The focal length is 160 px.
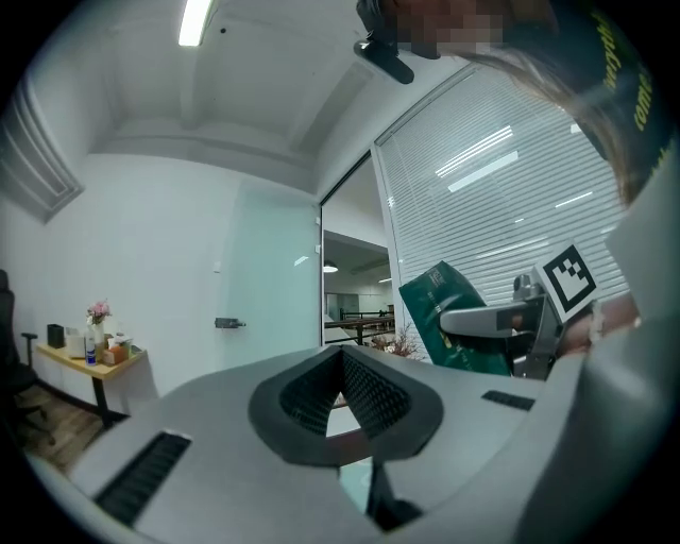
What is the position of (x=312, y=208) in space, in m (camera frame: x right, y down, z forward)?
(-0.315, -0.703, 1.765)

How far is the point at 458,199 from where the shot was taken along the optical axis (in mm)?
575

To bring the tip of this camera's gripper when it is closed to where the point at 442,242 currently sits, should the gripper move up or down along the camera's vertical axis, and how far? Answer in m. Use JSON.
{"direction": "up", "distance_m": 0.171}

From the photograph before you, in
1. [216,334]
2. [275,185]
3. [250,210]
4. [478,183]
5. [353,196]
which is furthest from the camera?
[353,196]

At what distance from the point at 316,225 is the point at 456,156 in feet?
4.642

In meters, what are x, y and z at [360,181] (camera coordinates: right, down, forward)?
(0.348, -1.507, 2.509)

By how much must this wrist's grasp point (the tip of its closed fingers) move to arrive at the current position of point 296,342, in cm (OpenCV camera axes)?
(-39.4, 60.1, 122.3)

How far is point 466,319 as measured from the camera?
12.5cm

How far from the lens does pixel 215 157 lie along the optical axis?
1.376m

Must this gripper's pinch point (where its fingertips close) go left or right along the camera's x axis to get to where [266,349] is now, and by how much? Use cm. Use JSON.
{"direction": "left", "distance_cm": 63.3}

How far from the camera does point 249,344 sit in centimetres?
114.9

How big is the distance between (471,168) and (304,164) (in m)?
2.224

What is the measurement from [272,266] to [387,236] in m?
1.037

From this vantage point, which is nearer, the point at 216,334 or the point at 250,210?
the point at 216,334

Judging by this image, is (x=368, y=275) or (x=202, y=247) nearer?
(x=202, y=247)

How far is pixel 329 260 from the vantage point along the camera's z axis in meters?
3.832

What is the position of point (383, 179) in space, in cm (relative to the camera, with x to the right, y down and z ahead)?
(28.7, -60.9, 97.3)

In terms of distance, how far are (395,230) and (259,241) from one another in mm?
1181

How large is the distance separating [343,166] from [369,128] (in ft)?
1.408

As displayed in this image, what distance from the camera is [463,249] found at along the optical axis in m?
0.548

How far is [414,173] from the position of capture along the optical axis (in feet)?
2.556

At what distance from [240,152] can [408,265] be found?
234.2 cm

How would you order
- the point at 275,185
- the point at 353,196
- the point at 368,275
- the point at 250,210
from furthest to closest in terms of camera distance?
the point at 368,275, the point at 353,196, the point at 275,185, the point at 250,210

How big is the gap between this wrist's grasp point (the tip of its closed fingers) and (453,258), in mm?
665

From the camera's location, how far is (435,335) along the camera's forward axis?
163 mm

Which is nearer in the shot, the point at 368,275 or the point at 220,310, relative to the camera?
the point at 220,310

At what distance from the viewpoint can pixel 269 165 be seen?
177.7cm
